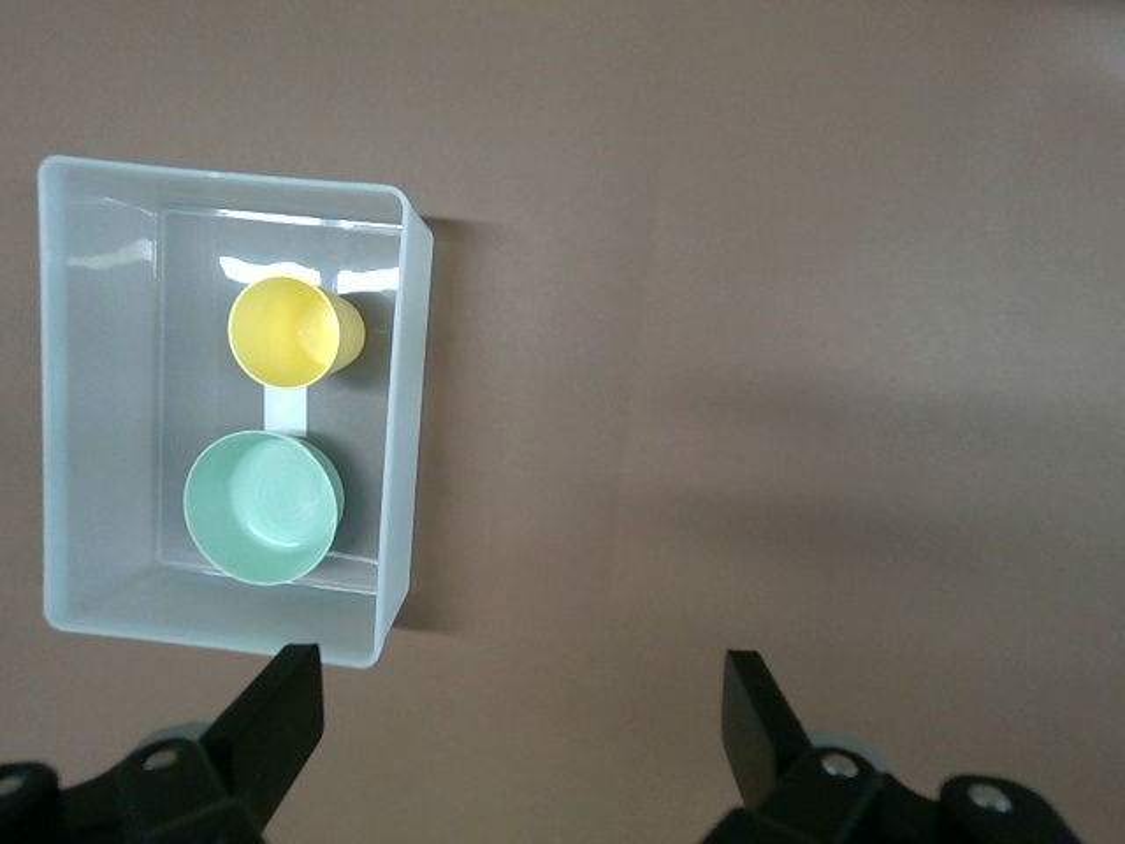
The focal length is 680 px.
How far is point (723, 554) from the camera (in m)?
0.547
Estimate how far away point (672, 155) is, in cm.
51.0
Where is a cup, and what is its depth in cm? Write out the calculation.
Position in the image: (264, 493)
Endpoints: (187, 482), (334, 531)
Apparent span = √((334 - 187)² + (531 - 482)²) = 155 px
True span ≈ 11.6 cm
Depth = focal length · true span / apparent span = 680 · 11.6 / 155 = 50.9 cm
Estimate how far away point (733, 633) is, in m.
0.556
